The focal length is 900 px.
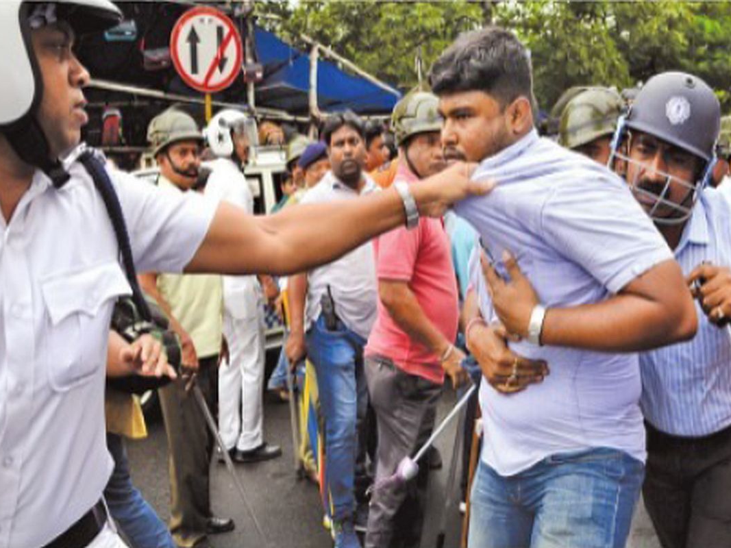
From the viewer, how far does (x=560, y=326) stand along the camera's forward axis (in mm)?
2232

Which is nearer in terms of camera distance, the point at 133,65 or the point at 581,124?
the point at 581,124

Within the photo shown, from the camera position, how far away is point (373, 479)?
17.2 feet

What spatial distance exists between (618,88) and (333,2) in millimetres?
8919

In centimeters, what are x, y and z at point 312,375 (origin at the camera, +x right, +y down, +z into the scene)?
(-29, 56, 495)

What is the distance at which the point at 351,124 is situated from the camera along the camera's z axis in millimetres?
5012

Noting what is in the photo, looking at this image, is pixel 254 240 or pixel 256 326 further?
pixel 256 326

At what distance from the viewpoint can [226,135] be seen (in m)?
6.75

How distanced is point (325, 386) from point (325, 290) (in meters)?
0.51

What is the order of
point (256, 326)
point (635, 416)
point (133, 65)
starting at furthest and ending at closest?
1. point (133, 65)
2. point (256, 326)
3. point (635, 416)

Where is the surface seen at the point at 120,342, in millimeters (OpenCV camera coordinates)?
(-696, 196, 2554)

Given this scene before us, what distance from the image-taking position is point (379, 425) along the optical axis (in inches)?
170

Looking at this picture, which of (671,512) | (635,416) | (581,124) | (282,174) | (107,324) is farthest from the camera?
(282,174)

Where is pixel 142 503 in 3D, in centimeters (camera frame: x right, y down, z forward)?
(-95, 97, 383)

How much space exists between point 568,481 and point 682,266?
0.86 metres

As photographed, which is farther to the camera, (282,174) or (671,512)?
(282,174)

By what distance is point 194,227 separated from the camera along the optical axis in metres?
2.20

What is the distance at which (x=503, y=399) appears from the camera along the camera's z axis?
251 centimetres

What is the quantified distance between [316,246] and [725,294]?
1.16 m

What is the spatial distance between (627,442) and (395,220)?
857mm

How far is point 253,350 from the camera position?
623cm

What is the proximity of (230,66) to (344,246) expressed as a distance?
6.33 m

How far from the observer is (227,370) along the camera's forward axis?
614 centimetres
